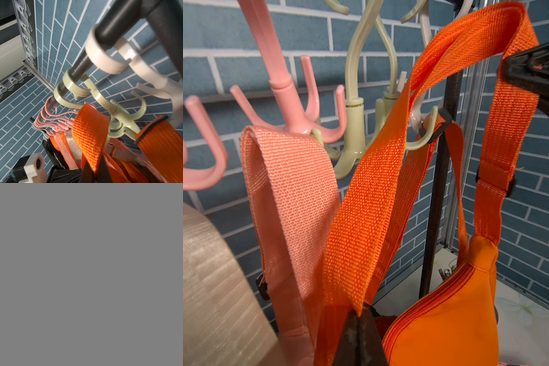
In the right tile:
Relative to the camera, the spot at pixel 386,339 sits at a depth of 0.199 meters.
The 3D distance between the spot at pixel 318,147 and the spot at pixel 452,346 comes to 0.242 meters.
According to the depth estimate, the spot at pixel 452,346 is 0.215 meters from the camera.
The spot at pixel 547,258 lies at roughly 0.544 meters from the camera.
